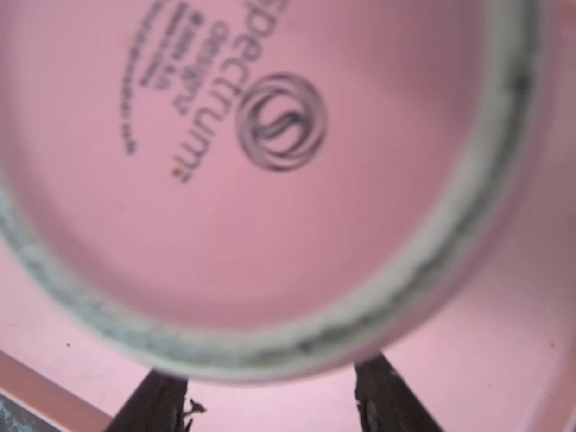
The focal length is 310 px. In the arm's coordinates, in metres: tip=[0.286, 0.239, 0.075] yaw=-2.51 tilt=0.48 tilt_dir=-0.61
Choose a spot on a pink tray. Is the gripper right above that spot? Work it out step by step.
Pink tray: at (503, 365)
Spot straight below the gripper: (291, 283)
Gap right in the picture ≈ 0.098 m
Gap up in the picture ≈ -0.031 m
Picture right, in the arm's axes = (cos(yaw), sin(yaw)) = (cos(-2.51), sin(-2.51)) = (-0.807, -0.590)
Picture up, in the arm's axes = (-sin(yaw), cos(yaw)) = (0.590, -0.807)
Move = gap right × picture right + gap up × picture up = 0.098 × (-0.807, -0.590) + (-0.031) × (0.590, -0.807) = (-0.097, -0.033) m
Goal = tip + move = (0.286, 0.239) + (-0.097, -0.033) = (0.189, 0.206) m
Length of the move = √((-0.097)² + (-0.033)²) = 0.102 m
Lined up (within 0.02 m)? 0.102 ≥ 0.02, so no
